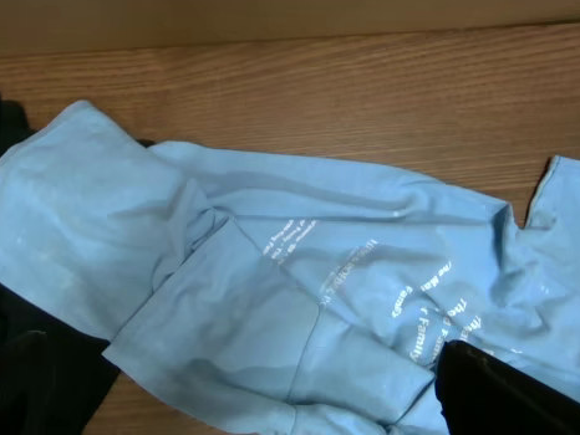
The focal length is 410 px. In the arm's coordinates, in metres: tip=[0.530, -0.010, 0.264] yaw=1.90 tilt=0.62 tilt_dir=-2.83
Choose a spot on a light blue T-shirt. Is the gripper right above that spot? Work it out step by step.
Light blue T-shirt: at (278, 277)
Where the gripper would land: (241, 298)
Gap right in the image ≈ 0.033 m
Gap up in the image ≈ 0.018 m
Image right, in the arm's axes = (cos(yaw), sin(yaw)) = (cos(1.90), sin(1.90)) = (-0.323, 0.946)
Image up, in the arm's axes = (-sin(yaw), cos(yaw)) = (-0.946, -0.323)
Move = gap right · image right + gap up · image up = 0.033 · (-0.323, 0.946) + 0.018 · (-0.946, -0.323) = (-0.028, 0.025) m
Target = tip + move = (0.530, -0.010) + (-0.028, 0.025) = (0.502, 0.015) m
Distance to move = √((-0.028)² + 0.025²) = 0.038 m
Lined up (within 0.02 m)? 0.038 ≥ 0.02, so no
